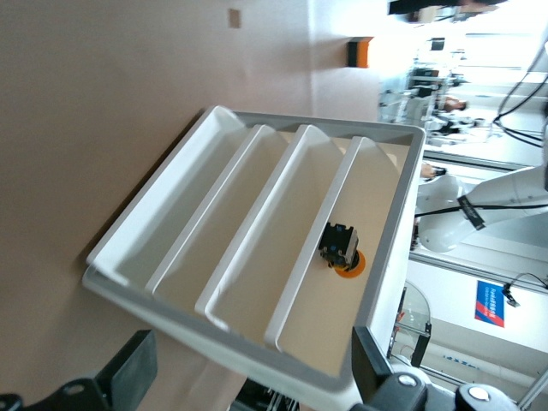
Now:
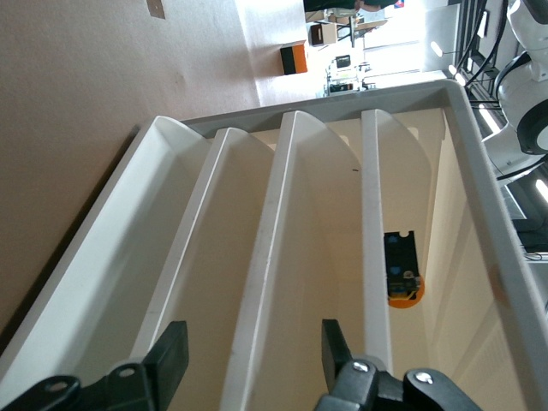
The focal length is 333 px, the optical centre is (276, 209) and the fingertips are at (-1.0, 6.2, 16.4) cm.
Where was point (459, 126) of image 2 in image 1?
[405, 165]
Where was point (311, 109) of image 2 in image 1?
[321, 125]
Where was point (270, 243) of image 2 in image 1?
[259, 211]
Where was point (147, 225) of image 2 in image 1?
[195, 178]
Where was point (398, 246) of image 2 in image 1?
[341, 233]
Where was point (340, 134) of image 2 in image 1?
[339, 146]
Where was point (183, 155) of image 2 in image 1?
[229, 135]
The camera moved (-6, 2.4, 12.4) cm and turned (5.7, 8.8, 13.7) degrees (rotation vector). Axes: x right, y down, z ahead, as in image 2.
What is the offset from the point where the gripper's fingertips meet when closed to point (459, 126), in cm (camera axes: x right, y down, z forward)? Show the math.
In image 1: (405, 165)
Lens distortion: small
Without the rotation = (405, 165) rotated by (-5.7, -8.8, -13.7) degrees = (339, 178)
Disparity in x = 339 - 459 = -120 px
Pixels from centre = 339 - 276 = 63 px
Depth = (focal length * move right - pixels from centre * move ahead) / disparity = (333 * (-6) - 63 * 12.4) / (-120) = (-1998 - 781.2) / (-120) = -2779.2 / (-120) = 23.2 cm
Right of the camera: about 12.9 cm
Down from the camera: about -5.8 cm
From the fingertips = (right, down, depth) - fingertips = (12.9, -5.8, 23.2) - (-1.0, 6.2, 16.4) = (13.9, -12.0, 6.8) cm
If I closed now, would that point be between the fingertips? no
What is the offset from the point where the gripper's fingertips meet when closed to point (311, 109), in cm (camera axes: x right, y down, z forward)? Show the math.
In image 1: (321, 125)
Lens distortion: small
Without the rotation = (321, 125) rotated by (-5.7, -8.8, -13.7) degrees = (253, 158)
Disparity in x = 253 - 311 = -58 px
Pixels from centre = 253 - 276 = -23 px
Depth = (focal length * move right - pixels from centre * move ahead) / disparity = (333 * (-6) - (-23) * 12.4) / (-58) = (-1998 - (-285.2)) / (-58) = -1712.8 / (-58) = 29.5 cm
Right of the camera = (x - centre x) * depth / focal length = (311 - 276) * 29.5 / 333 = 3.1 cm
Down from the camera = (y - centre y) * depth / focal length = (109 - 209) * 29.5 / 333 = -8.9 cm
From the fingertips = (right, down, depth) - fingertips = (3.1, -8.9, 29.5) - (-1.0, 6.2, 16.4) = (4.1, -15.1, 13.1) cm
If I closed now, would that point be between the fingertips? no
